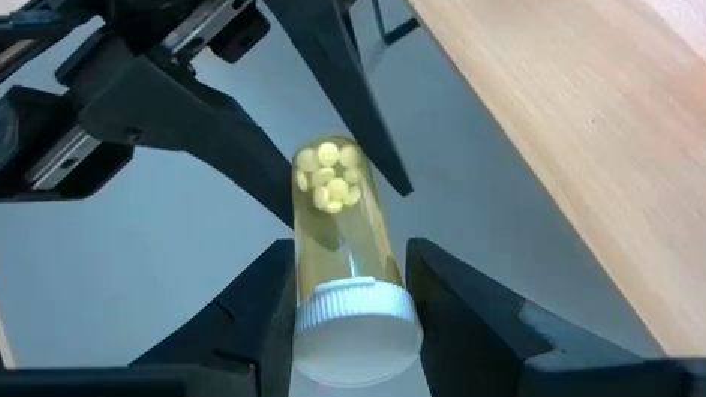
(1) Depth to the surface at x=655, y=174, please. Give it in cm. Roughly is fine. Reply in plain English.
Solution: Its depth is about 27 cm.
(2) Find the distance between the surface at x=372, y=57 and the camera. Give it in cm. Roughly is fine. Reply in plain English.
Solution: Roughly 48 cm from the viewpoint.
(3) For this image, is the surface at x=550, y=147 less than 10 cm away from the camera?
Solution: Nope
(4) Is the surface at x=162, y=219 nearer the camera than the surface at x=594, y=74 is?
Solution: Nope
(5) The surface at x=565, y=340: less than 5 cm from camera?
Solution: Nope
